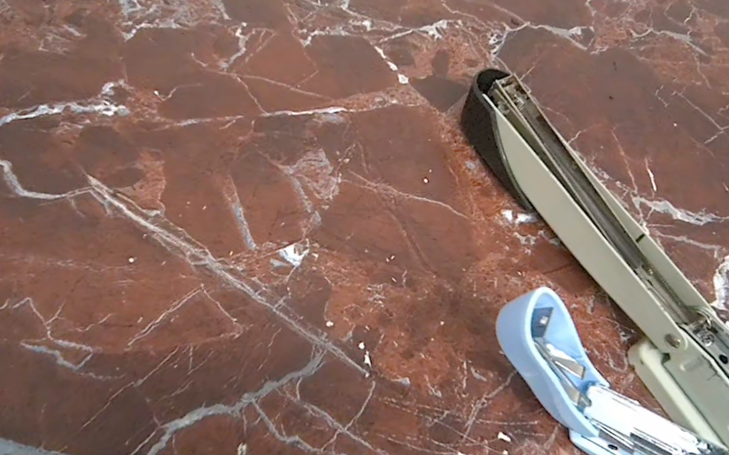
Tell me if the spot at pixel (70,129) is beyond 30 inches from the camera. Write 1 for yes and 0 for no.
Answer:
0
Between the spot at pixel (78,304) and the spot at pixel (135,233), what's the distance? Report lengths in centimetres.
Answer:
about 3.5 centimetres
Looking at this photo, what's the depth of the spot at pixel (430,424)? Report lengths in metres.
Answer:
about 0.231 metres
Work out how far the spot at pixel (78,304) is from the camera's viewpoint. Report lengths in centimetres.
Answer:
about 22.0 centimetres
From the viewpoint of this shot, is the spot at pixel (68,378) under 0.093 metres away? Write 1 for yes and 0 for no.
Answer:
0
